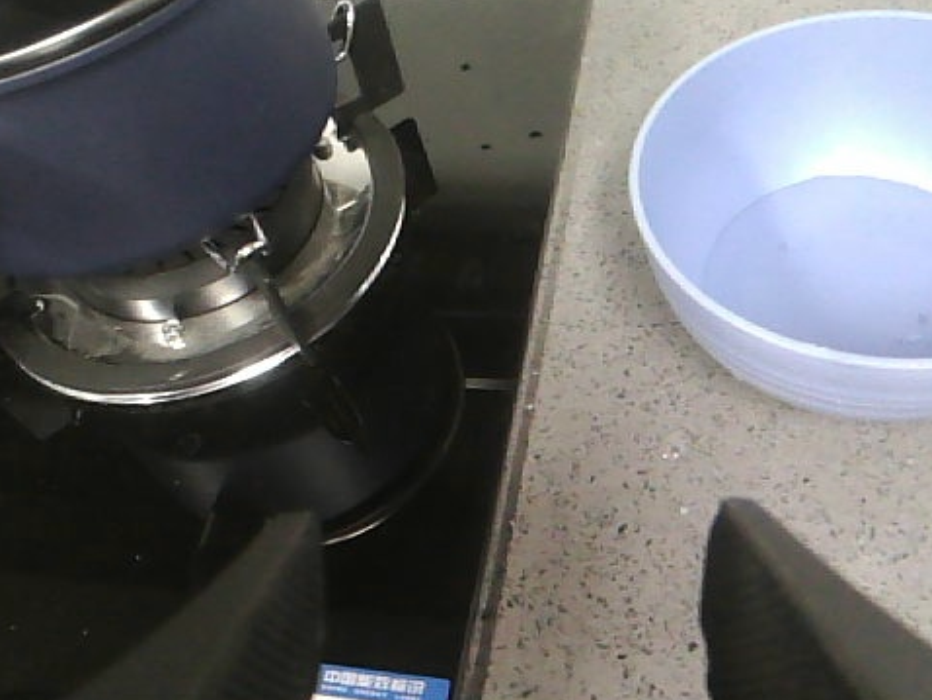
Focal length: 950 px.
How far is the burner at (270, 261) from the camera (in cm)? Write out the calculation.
True span ≈ 15.9 cm
Edges: (26, 370), (404, 203)
Span in the image = √((404 - 26)² + (370 - 203)²) = 413 px
Depth = focal length × true span / span in the image = 950 × 15.9 / 413 = 36.6 cm
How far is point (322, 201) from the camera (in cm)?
40.0
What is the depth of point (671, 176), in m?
0.332
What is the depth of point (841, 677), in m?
0.076
